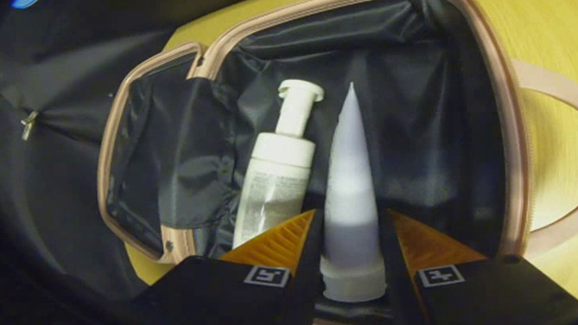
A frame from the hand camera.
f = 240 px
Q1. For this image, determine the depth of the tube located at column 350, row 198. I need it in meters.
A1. The tube located at column 350, row 198 sits about 0.129 meters away.

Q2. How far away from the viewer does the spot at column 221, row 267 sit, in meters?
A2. Approximately 0.082 meters.

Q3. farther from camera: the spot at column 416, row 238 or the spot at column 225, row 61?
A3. The spot at column 225, row 61 is farther.

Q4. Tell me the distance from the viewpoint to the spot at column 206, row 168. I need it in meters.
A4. About 0.220 meters.

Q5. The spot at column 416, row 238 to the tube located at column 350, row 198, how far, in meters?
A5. Looks like 0.045 meters.

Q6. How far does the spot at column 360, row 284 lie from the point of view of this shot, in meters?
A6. I'd estimate 0.113 meters.

